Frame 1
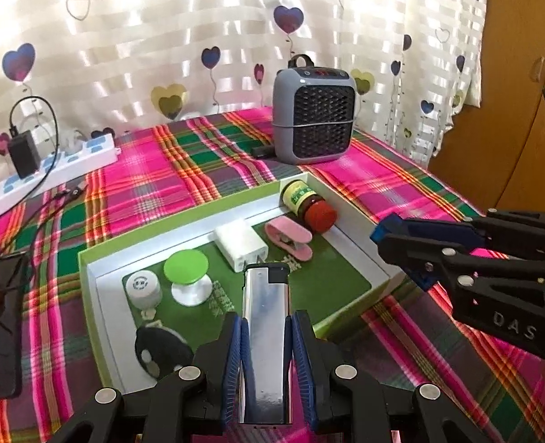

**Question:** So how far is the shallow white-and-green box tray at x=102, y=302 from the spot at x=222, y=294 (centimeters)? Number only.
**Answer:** 10.4

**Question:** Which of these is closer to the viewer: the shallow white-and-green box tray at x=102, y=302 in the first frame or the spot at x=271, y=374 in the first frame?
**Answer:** spot at x=271, y=374 in the first frame

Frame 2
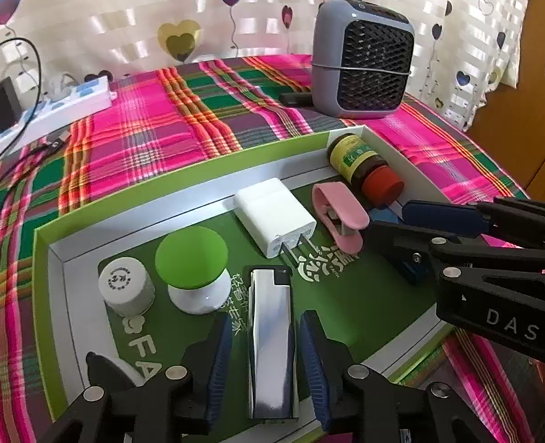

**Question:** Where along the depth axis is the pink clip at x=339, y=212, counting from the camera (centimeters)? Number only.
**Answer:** 15.2

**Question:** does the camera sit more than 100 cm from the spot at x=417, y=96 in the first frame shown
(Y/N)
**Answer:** N

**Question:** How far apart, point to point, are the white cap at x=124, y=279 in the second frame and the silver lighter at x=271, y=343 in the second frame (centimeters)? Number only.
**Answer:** 7.6

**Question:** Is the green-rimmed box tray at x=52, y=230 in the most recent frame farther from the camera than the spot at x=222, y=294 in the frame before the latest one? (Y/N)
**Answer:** N

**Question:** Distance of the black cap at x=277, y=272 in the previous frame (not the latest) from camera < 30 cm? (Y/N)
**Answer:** Y

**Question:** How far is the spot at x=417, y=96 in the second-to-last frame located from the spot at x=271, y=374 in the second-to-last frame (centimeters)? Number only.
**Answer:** 95.3

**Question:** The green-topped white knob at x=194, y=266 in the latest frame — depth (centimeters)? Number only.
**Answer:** 11.5

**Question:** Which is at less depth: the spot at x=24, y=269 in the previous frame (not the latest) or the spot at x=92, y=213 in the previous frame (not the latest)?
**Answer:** spot at x=24, y=269 in the previous frame (not the latest)

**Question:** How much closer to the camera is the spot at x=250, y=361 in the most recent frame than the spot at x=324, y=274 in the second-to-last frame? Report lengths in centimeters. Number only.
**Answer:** 12.2

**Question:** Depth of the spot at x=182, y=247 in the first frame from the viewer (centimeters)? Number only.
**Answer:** 24.2

